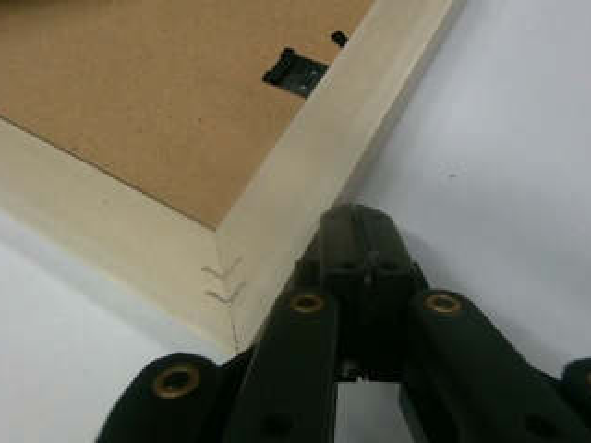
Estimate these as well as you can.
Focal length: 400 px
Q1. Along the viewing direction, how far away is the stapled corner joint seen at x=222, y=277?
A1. ~0.109 metres

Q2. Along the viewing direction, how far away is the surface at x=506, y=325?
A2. ~0.103 metres

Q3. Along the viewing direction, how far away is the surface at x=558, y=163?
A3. ~0.120 metres

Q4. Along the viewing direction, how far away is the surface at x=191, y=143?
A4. ~0.143 metres

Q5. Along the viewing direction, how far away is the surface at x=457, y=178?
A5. ~0.122 metres

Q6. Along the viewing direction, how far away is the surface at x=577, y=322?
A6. ~0.101 metres

